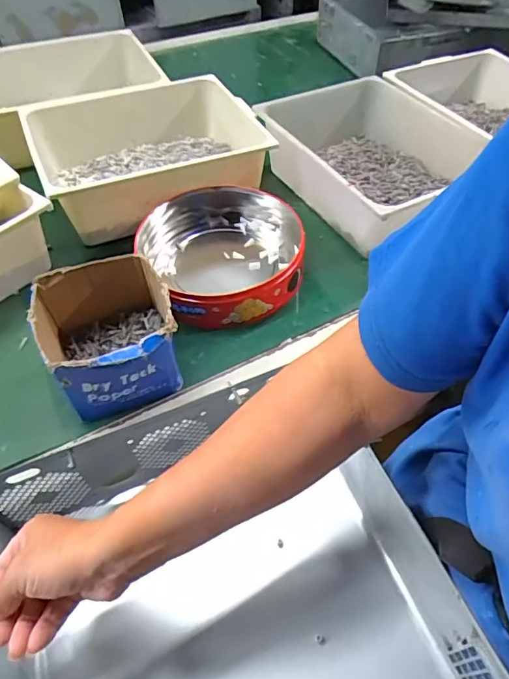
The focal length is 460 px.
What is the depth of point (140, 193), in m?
0.763
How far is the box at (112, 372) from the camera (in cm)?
55.3
